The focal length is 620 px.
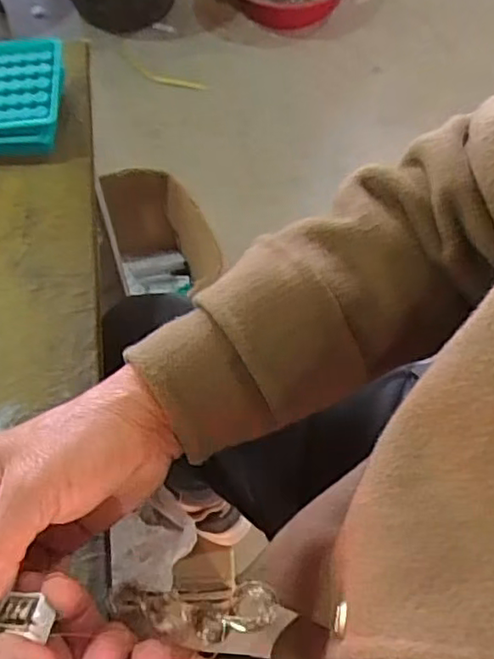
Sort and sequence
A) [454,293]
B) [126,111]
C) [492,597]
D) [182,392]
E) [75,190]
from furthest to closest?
1. [126,111]
2. [75,190]
3. [454,293]
4. [182,392]
5. [492,597]

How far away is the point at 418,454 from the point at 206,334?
0.353 ft

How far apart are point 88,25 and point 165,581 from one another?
1509mm

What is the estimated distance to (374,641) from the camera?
8.54 inches

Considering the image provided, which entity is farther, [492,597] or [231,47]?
[231,47]

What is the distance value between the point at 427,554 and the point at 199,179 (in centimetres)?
128.2

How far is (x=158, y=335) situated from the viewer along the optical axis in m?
0.293

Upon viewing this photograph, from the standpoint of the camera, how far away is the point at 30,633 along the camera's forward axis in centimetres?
23.0

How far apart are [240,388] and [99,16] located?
161.9 centimetres

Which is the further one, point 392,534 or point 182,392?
point 182,392

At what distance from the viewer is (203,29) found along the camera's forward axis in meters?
1.710

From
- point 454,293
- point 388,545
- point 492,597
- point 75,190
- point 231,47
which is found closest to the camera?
point 492,597

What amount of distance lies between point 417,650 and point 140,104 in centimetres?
149.8

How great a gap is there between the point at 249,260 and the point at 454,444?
0.138m

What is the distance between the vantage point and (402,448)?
0.814 feet

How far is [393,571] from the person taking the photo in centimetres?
22.6

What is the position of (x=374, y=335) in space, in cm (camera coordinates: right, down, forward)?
(6.3, 0.4, 31.3)

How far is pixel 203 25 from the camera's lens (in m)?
1.709

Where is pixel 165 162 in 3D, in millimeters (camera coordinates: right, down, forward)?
(-190, -380, 1448)

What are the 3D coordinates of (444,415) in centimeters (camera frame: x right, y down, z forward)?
(7.2, 3.2, 23.2)

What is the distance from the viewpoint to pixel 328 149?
1.535 m

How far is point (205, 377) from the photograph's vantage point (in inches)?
11.27

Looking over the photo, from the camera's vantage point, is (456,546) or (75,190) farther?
(75,190)
